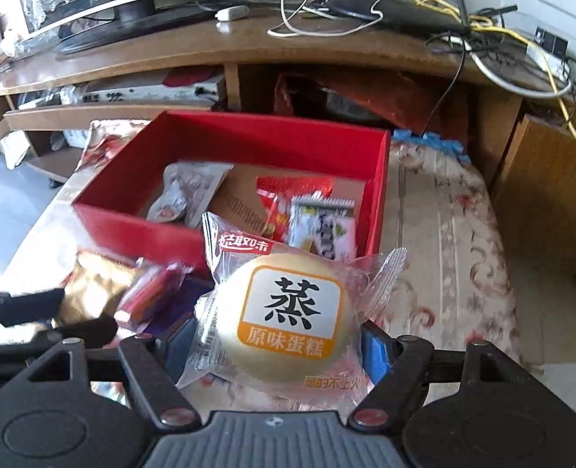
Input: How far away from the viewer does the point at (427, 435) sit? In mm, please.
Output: 47mm.
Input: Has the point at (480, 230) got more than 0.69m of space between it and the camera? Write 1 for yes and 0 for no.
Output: 0
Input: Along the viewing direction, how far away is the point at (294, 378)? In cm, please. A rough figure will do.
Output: The depth is 11cm.
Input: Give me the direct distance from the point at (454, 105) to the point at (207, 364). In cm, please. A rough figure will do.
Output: ~60cm
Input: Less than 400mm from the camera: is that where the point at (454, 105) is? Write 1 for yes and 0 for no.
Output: 0
